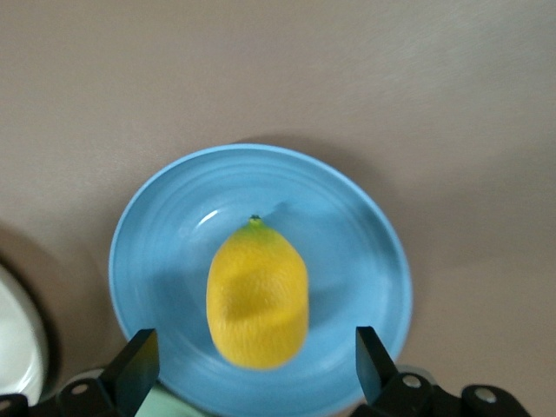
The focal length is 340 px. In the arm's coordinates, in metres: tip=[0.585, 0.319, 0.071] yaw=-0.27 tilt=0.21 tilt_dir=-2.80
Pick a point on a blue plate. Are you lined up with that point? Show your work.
Blue plate: at (347, 226)
Where the gripper would land: (262, 319)
Error right in the image ≈ 0.043 m
Error up in the image ≈ 0.037 m
Image right, in the arm's axes = (cos(yaw), sin(yaw)) = (cos(-0.27), sin(-0.27)) = (0.964, -0.267)
Image up, in the arm's axes = (-sin(yaw), cos(yaw)) = (0.267, 0.964)
Move = error right × image right + error up × image up = 0.043 × (0.964, -0.267) + 0.037 × (0.267, 0.964) = (0.051, 0.024) m
New position = tip + move = (0.585, 0.319) + (0.051, 0.024) = (0.636, 0.343) m
Distance to move = √(0.051² + 0.024²) = 0.056 m
Lined up (within 0.02 m)? 0.056 ≥ 0.02, so no
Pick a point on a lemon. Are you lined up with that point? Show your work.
Lemon: at (258, 296)
Where the gripper would land: (262, 319)
Error right in the image ≈ -0.003 m
Error up in the image ≈ 0.012 m
Image right, in the arm's axes = (cos(yaw), sin(yaw)) = (cos(-0.27), sin(-0.27)) = (0.964, -0.267)
Image up, in the arm's axes = (-sin(yaw), cos(yaw)) = (0.267, 0.964)
Move = error right × image right + error up × image up = -0.003 × (0.964, -0.267) + 0.012 × (0.267, 0.964) = (0.000, 0.012) m
New position = tip + move = (0.585, 0.319) + (0.000, 0.012) = (0.585, 0.331) m
Distance to move = √(0.000² + 0.012²) = 0.012 m
Lined up (within 0.02 m)? 0.012 < 0.02, so yes
